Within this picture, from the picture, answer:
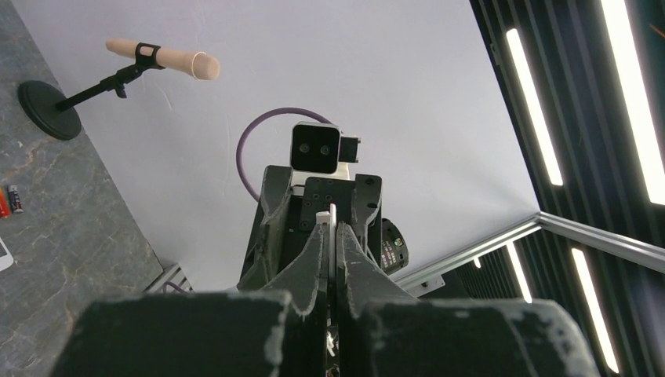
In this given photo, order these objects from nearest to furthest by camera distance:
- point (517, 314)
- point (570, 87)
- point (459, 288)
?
point (517, 314) → point (459, 288) → point (570, 87)

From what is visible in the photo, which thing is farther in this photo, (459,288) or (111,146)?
(459,288)

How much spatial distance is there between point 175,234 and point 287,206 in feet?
2.321

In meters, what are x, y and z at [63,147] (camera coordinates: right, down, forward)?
(-0.516, -0.078, 0.627)

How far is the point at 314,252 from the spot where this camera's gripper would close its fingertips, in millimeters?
42

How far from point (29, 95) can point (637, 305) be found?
10.778ft

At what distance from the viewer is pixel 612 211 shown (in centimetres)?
209.5

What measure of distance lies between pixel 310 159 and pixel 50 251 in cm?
47.7

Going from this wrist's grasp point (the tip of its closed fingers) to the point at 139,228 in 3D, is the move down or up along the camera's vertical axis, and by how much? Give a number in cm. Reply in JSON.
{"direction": "down", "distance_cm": 6.9}

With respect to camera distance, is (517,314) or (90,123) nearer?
(517,314)

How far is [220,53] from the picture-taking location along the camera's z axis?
2.565 ft

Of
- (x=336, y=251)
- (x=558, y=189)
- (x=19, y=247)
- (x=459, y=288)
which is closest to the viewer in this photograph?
(x=336, y=251)

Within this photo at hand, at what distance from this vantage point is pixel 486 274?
4.948 m

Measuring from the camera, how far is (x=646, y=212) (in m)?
1.922

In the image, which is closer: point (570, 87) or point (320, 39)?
point (320, 39)

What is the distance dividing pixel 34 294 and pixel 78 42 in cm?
58.0

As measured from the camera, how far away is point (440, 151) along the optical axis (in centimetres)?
86.7

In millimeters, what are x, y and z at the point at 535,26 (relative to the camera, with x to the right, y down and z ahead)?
(1253, -1026, 2113)

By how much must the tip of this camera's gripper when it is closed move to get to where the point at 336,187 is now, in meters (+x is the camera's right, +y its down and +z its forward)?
(0.001, -0.021, 0.124)

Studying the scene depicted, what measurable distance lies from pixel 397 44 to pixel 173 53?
49.8 centimetres

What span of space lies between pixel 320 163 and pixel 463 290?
35.29 inches

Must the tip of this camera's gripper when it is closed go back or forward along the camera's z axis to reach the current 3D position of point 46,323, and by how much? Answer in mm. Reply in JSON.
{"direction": "forward", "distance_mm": 304}

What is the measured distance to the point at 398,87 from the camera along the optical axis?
83.1cm

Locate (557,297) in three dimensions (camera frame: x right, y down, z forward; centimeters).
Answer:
(213.6, 105.2, 324.4)

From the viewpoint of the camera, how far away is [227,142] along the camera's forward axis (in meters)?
0.812

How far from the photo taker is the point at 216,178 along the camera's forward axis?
822 millimetres

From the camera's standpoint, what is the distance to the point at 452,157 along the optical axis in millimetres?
873
